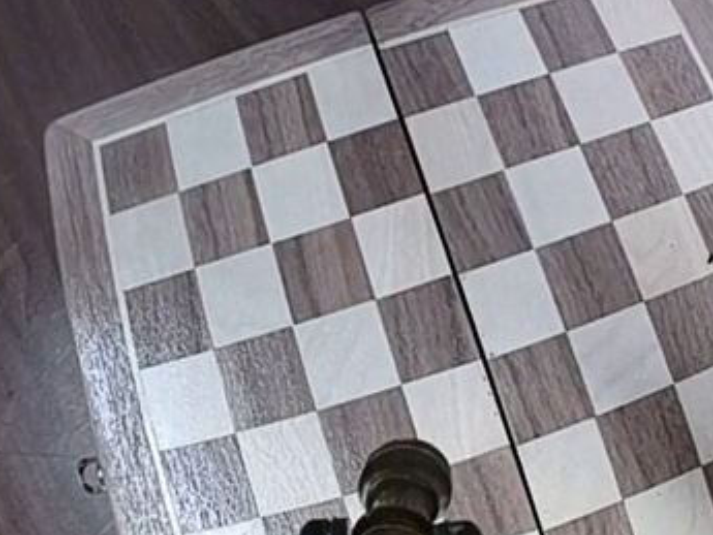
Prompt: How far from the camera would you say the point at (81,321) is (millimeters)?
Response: 254 millimeters from the camera.

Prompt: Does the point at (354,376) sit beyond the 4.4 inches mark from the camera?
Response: yes

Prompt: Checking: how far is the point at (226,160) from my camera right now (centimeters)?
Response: The point at (226,160) sits about 25.9 centimeters away.

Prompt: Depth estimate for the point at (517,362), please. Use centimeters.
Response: Around 22.9 centimeters.

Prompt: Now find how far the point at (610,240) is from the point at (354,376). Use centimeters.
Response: It's about 10.0 centimeters.

